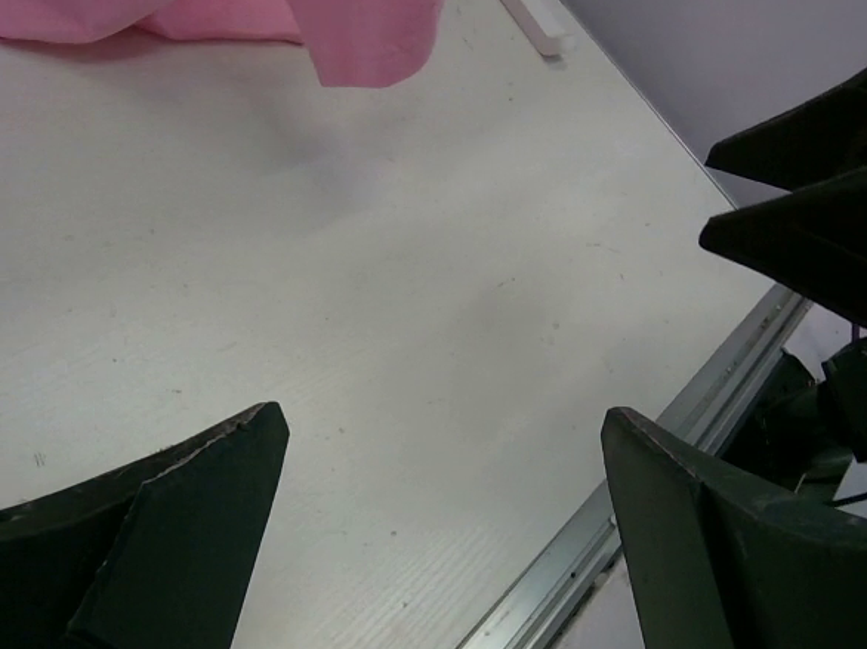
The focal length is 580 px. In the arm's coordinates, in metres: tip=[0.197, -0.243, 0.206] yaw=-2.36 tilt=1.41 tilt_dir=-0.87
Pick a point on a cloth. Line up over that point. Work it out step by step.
Cloth: at (370, 40)
Going straight down, the gripper lands at: (281, 544)
Gap right in the picture ≈ -0.017 m (measured in the arm's xy plane; from this camera angle, the point appears right of the landing spot)
Gap up in the picture ≈ 0.237 m
Picture right, in the arm's axes = (cos(yaw), sin(yaw)) = (cos(-2.36), sin(-2.36)) = (-0.710, -0.704)
Picture up, in the arm's axes = (-sin(yaw), cos(yaw)) = (0.704, -0.710)
Move = gap right × picture right + gap up × picture up = -0.017 × (-0.710, -0.704) + 0.237 × (0.704, -0.710) = (0.179, -0.156) m
New position = tip + move = (0.197, -0.243) + (0.179, -0.156) = (0.376, -0.399) m
Distance to move = √(0.179² + (-0.156)²) = 0.237 m
Lined up already (within 0.02 m)? 0.237 ≥ 0.02, so no
